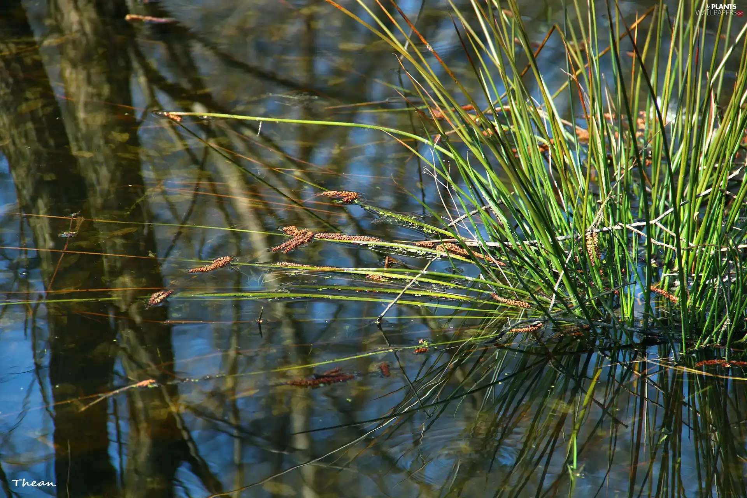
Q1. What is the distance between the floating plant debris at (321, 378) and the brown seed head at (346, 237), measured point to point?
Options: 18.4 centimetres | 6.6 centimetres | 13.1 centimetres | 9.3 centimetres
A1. 18.4 centimetres

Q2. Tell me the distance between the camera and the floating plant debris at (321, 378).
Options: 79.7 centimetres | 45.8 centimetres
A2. 79.7 centimetres

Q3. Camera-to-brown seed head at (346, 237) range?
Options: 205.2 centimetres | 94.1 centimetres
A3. 94.1 centimetres

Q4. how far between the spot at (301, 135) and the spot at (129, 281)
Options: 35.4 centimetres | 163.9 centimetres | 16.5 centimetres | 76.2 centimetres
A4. 35.4 centimetres

